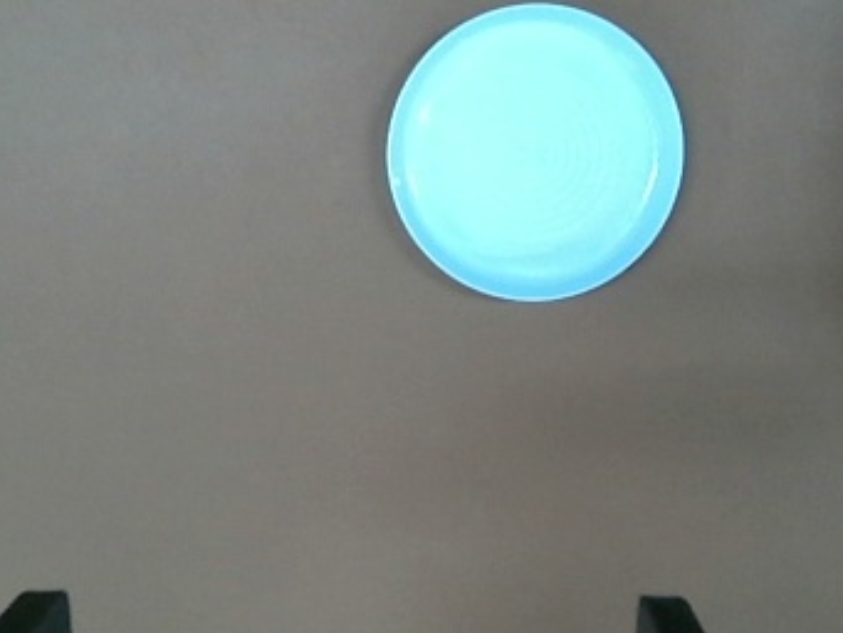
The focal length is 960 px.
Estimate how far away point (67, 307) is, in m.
0.65
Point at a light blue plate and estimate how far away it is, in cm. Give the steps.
Position in the image: (535, 129)
Opposite edges: (430, 257), (640, 47)
Apparent size = √((640 − 430)² + (257 − 47)²) = 297 px
Actual size ≈ 18.5 cm
Distance from the camera = focal length × actual size / apparent size = 960 × 18.5 / 297 = 59.8 cm
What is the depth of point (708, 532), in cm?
65.0
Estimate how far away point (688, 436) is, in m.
0.64
